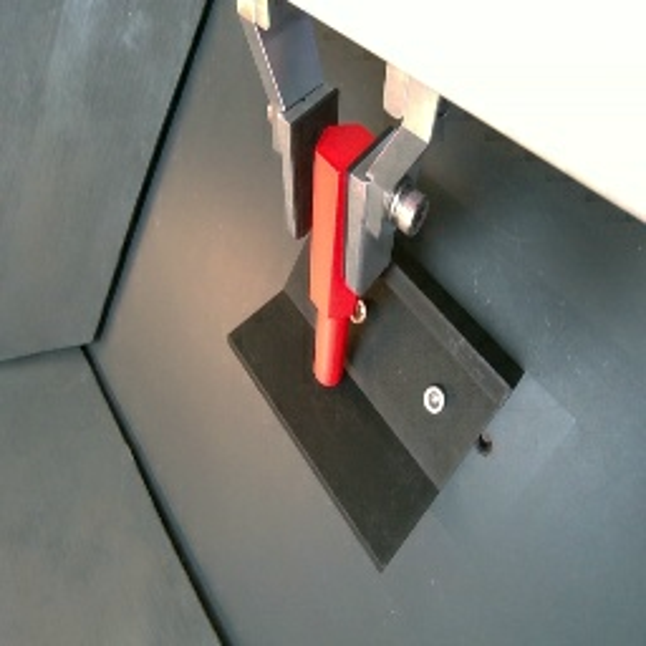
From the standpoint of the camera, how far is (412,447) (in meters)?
0.20

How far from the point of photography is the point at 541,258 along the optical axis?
171mm

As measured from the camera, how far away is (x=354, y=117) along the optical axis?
218 millimetres

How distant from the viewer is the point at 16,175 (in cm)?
29.7

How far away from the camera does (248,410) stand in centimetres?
26.3

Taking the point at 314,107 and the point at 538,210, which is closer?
the point at 314,107

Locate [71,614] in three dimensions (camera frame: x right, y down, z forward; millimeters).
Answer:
(-172, 155, 276)

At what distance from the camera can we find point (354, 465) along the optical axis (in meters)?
0.19

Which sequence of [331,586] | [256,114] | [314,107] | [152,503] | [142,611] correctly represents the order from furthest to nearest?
[152,503]
[142,611]
[256,114]
[331,586]
[314,107]

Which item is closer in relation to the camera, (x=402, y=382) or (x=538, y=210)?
(x=538, y=210)

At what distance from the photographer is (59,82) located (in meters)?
0.28

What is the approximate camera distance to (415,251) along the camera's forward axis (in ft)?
0.66

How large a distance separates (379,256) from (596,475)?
0.12 meters

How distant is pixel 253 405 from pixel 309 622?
0.11 m

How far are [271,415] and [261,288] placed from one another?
0.06m

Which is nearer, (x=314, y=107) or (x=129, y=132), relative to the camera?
(x=314, y=107)

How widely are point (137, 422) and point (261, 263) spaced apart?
0.17 meters

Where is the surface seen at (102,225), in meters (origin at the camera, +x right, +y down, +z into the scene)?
(-0.173, -0.059, 0.316)

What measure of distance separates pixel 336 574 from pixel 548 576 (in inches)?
4.32

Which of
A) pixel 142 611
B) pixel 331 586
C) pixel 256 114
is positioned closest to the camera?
pixel 331 586

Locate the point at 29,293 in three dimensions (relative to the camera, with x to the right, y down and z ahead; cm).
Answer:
(-24.3, -1.8, 33.1)

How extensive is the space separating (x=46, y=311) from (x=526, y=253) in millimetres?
366

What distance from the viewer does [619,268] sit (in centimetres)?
15.7
